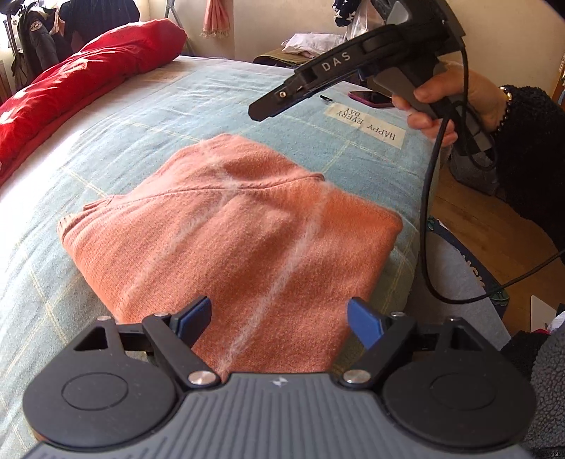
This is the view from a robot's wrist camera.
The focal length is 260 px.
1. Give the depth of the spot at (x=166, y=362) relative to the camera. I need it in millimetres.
68 mm
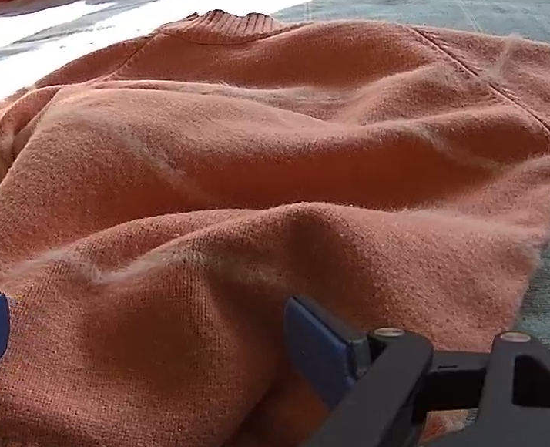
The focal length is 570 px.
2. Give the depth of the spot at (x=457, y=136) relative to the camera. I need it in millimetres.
313 mm
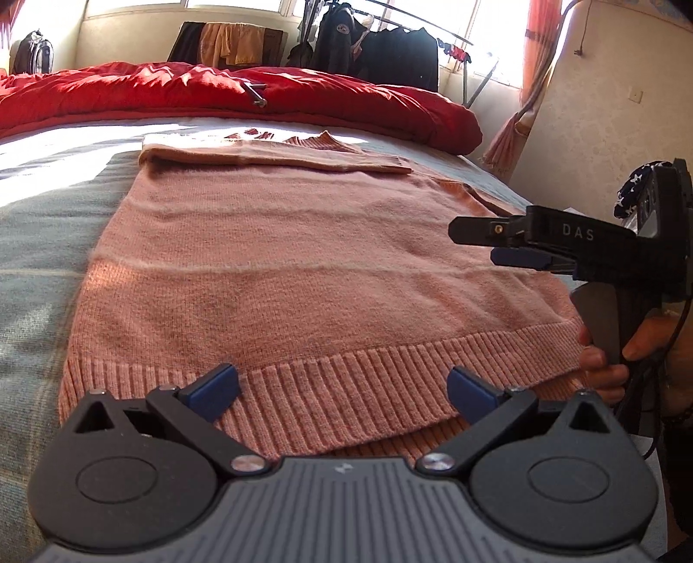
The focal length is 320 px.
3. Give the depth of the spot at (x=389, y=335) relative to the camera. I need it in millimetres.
194 mm
